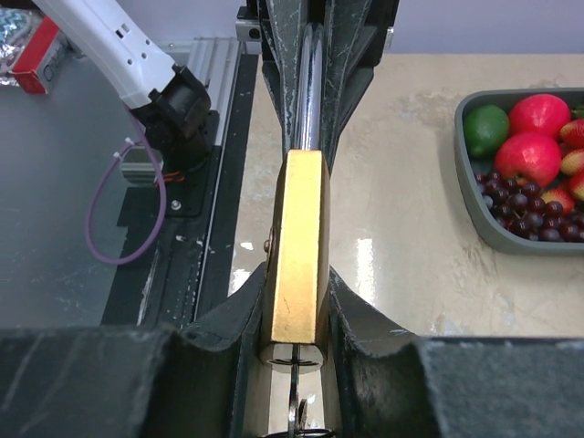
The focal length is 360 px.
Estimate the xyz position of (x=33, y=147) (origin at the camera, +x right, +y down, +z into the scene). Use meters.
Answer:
(-0.430, -0.125, 0.573)

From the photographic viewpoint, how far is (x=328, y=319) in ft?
0.312

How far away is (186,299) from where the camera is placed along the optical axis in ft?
1.475

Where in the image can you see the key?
(293, 392)

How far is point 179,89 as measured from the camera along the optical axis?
425 mm

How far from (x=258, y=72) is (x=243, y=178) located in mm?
234

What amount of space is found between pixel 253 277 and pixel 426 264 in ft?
1.280

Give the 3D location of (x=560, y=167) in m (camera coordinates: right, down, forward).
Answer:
(0.344, -0.075, 0.466)

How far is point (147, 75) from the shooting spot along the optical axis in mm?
393

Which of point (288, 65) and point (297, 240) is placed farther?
point (288, 65)

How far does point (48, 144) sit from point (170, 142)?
0.269 meters

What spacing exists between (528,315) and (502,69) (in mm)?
441

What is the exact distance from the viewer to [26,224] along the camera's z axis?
50.5 cm

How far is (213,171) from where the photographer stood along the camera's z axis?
541 mm

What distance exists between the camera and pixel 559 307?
0.431 m

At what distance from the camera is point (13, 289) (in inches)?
18.04

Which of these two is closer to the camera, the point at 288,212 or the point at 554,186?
the point at 288,212
